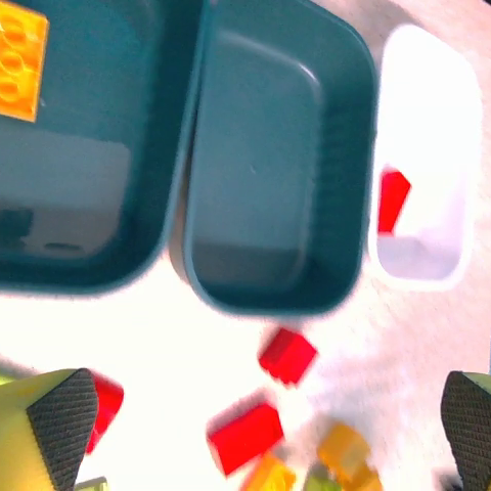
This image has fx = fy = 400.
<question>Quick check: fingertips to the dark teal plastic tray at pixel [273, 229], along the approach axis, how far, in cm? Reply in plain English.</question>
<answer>The forward distance from the fingertips along the gripper's pointing direction to the dark teal plastic tray at pixel [273, 229] is 27 centimeters.</answer>
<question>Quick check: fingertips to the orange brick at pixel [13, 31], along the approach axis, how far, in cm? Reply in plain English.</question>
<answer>The forward distance from the fingertips along the gripper's pointing direction to the orange brick at pixel [13, 31] is 20 centimeters.</answer>
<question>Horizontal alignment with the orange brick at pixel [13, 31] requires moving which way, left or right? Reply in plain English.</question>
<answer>The side of the gripper that the orange brick at pixel [13, 31] is on is the left.</answer>
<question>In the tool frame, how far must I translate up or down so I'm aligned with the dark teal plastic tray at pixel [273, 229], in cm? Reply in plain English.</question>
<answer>For the arm to point straight at the dark teal plastic tray at pixel [273, 229], its up/down shift in the tool frame is 8 centimeters down.</answer>
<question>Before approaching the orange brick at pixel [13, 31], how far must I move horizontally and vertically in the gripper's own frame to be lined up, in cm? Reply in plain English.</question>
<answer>To line the gripper up with the orange brick at pixel [13, 31] in its own frame, it should move 15 centimeters left and 8 centimeters up.</answer>
